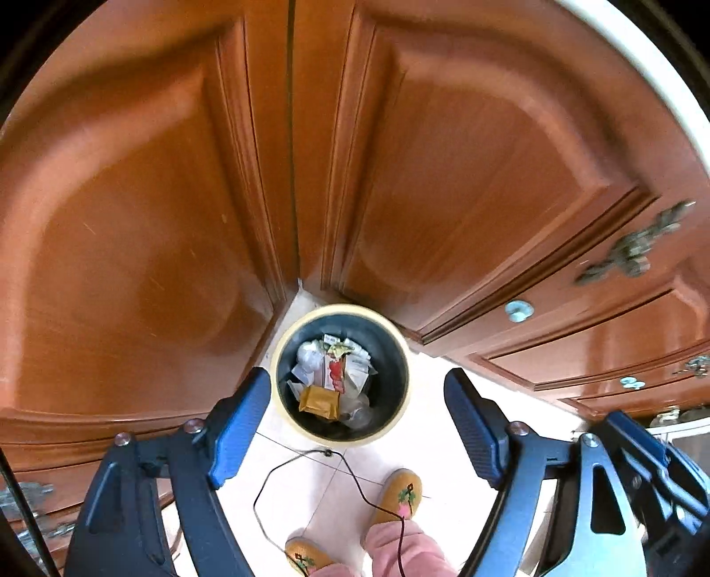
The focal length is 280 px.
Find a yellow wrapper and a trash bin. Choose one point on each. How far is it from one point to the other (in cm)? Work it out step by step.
Yellow wrapper: pixel (319, 401), depth ≈ 49.4 cm
Trash bin: pixel (346, 321), depth ≈ 51.7 cm
Offset across the image ≈ 16.1 cm
Depth offset = 51.7 - 49.4 = 2.3 cm
Straight-line distance = √(offset across the image² + depth offset²) = √(16.1² + 2.3²) = 16.3 cm
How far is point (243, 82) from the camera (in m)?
0.132
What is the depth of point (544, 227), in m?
0.202
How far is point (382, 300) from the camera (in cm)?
51.1
